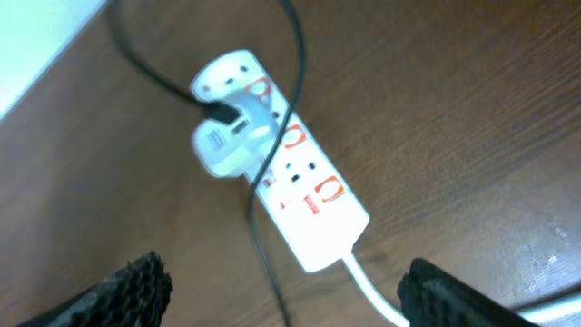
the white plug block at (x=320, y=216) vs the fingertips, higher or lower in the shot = higher
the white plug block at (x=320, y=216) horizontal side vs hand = right
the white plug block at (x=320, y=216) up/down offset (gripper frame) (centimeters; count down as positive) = 6.6
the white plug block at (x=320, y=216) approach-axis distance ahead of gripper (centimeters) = 12.5
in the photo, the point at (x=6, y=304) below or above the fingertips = below
